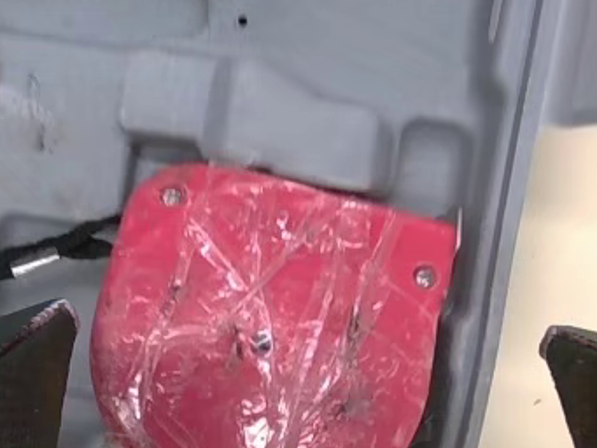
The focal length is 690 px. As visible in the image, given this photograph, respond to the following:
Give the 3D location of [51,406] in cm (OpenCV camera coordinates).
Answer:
(-3.2, 2.4, 8.7)

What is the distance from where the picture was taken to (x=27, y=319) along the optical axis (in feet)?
0.28

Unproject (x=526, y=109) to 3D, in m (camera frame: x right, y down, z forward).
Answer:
(0.038, -0.019, 0.121)

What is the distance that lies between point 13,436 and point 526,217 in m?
0.10

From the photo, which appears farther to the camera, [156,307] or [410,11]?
[410,11]

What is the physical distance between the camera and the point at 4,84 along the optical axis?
0.12m

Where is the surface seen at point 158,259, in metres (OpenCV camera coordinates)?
(-0.023, 0.006, 0.112)

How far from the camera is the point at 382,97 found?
0.423 feet

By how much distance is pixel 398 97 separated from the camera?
12.9 centimetres

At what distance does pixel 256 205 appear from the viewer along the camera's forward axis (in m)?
0.12

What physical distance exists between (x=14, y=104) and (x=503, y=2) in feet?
0.29

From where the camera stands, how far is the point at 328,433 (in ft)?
0.36

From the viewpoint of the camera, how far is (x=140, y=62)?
0.12 m

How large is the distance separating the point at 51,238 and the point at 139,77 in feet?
0.11

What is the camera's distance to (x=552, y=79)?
0.12m

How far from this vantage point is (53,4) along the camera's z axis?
0.13 metres

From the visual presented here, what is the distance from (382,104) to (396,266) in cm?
3.1

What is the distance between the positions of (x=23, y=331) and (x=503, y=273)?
80 mm
